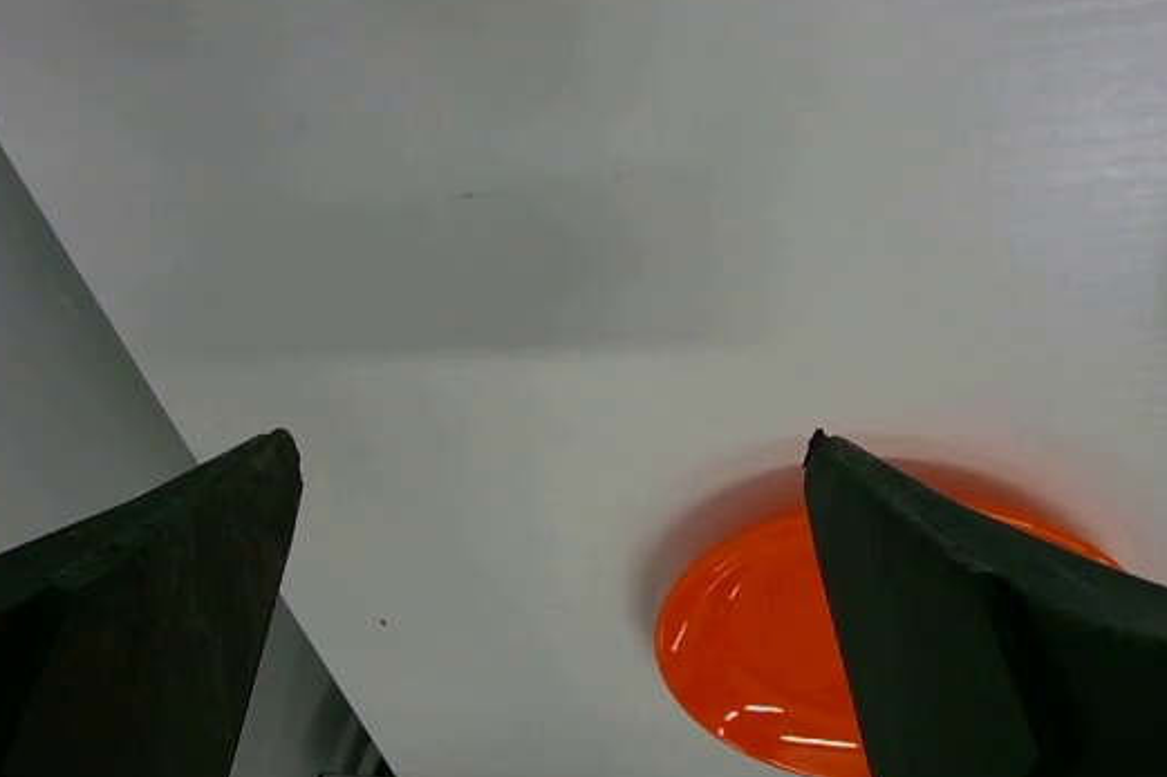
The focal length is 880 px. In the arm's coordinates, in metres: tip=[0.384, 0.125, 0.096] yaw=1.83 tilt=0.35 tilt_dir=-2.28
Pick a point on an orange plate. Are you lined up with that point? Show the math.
Orange plate: at (747, 648)
Going straight down, the gripper lands at: (628, 235)
Offset right in the image ~ 0.044 m
Offset up in the image ~ -0.151 m
Image right, in the arm's axes = (cos(yaw), sin(yaw)) = (cos(1.83), sin(1.83)) = (-0.256, 0.967)
Image up, in the arm's axes = (-sin(yaw), cos(yaw)) = (-0.967, -0.256)
Move = offset right * image right + offset up * image up = 0.044 * (-0.256, 0.967) + (-0.151) * (-0.967, -0.256) = (0.135, 0.081) m
Target = tip + move = (0.384, 0.125) + (0.135, 0.081) = (0.519, 0.206) m
Length of the move = sqrt(0.135**2 + 0.081**2) = 0.157 m
Lined up (within 0.02 m)? 0.157 >= 0.02, so no
